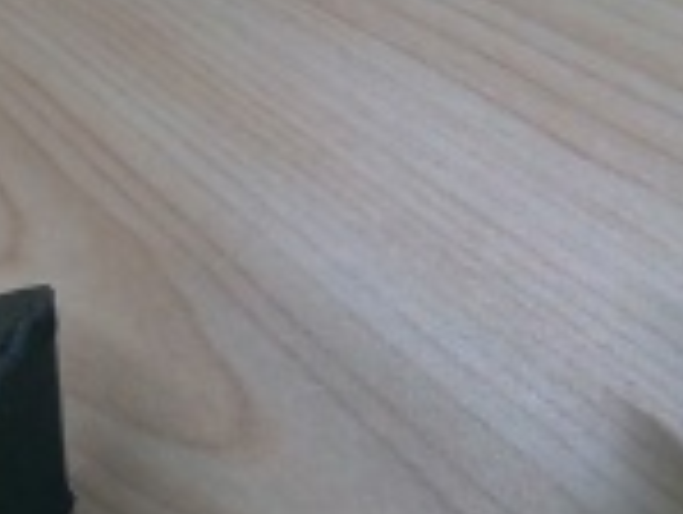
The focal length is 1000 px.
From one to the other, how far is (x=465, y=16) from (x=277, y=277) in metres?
0.051

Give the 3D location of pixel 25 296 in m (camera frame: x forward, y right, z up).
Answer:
(0.088, -0.028, -0.004)

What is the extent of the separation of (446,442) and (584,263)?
3.0cm

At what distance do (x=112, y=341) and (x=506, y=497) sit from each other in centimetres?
4.8

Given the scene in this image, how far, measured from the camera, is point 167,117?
13.4 centimetres

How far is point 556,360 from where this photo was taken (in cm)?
11.8

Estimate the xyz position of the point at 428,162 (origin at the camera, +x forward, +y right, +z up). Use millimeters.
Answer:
(132, 11, 12)

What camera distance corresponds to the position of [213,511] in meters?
0.107

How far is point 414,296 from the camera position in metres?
0.121

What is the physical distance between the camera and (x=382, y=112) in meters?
0.136

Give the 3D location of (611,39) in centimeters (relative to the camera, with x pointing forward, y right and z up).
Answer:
(14.4, 3.8, 3.1)

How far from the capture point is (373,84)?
0.138 m

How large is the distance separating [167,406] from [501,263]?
44mm

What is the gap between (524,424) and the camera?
0.113 metres

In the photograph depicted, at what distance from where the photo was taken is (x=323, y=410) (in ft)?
0.372

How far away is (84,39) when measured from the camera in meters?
0.141

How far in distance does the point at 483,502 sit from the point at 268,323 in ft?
0.106
